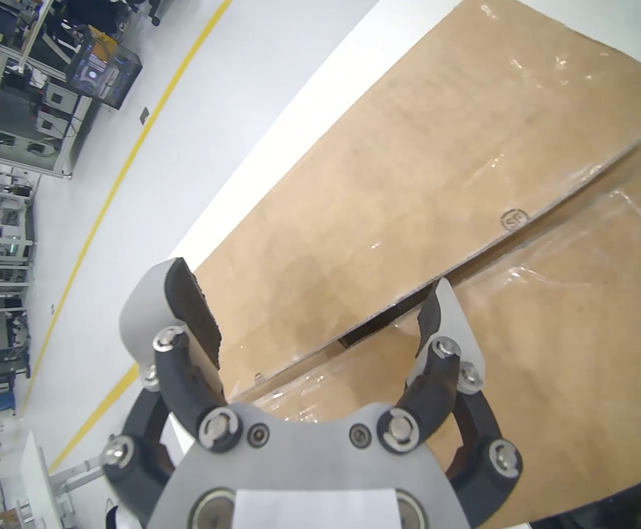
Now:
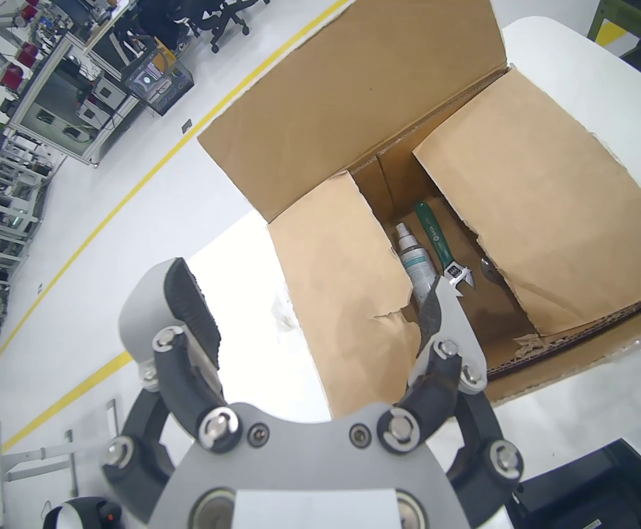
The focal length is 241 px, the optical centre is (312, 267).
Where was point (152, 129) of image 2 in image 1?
[112, 126]
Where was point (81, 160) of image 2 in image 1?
[53, 174]
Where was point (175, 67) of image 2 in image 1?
[118, 53]
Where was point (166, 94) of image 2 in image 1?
[117, 85]
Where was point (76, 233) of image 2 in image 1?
[70, 249]
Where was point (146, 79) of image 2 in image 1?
[92, 74]
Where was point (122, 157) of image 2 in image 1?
[92, 162]
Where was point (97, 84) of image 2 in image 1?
[46, 91]
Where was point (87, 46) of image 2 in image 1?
[23, 54]
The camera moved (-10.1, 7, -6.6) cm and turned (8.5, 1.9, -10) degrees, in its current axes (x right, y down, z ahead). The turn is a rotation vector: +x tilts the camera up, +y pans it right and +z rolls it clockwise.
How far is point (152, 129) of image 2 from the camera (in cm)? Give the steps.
In image 1: (112, 126)
Lens distortion: too large to triangulate
Depth ≈ 224.5 cm
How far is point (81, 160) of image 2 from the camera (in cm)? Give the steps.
In image 1: (53, 174)
Lens distortion: too large to triangulate
Depth ≈ 254.6 cm
